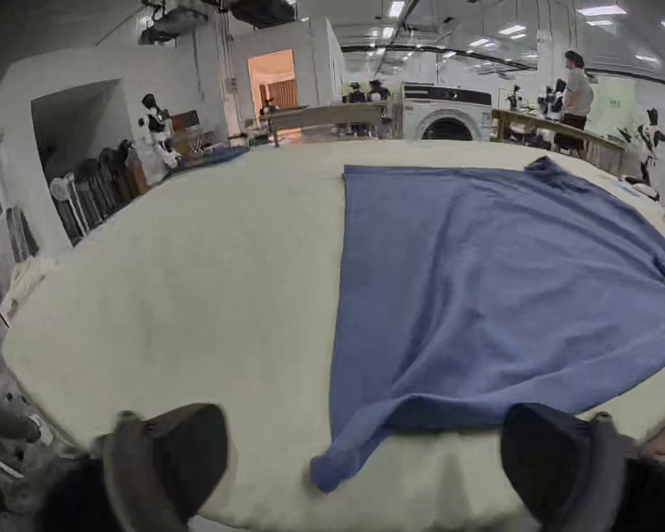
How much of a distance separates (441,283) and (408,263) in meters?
0.038

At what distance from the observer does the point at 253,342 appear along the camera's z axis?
176mm

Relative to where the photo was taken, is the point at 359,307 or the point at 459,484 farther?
the point at 359,307

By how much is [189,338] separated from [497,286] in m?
0.260

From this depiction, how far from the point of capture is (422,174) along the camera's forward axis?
435 millimetres

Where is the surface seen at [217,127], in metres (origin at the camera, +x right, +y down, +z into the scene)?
(-2.722, -3.201, 5.041)

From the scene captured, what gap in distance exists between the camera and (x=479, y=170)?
43.7 cm

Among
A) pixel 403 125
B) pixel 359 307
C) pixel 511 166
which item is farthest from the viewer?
pixel 403 125

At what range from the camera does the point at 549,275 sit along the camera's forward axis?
0.602 feet

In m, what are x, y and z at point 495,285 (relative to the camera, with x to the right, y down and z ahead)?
(0.138, 0.015, 0.187)

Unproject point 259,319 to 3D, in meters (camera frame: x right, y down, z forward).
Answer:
(-0.058, 0.042, 0.194)

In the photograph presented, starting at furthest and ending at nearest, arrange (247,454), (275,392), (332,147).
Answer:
(332,147)
(275,392)
(247,454)

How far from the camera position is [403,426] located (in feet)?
0.378

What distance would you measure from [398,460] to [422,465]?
1.3cm

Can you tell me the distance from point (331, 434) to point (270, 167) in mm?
668

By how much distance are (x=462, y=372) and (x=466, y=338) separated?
2.5 centimetres

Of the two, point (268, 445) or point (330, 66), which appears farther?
point (330, 66)

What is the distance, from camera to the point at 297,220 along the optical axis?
0.331 metres

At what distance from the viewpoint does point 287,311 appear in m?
0.198

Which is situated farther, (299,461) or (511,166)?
(511,166)

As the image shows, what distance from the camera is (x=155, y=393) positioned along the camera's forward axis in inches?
5.56

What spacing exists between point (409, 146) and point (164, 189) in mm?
811

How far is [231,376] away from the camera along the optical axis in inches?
6.00
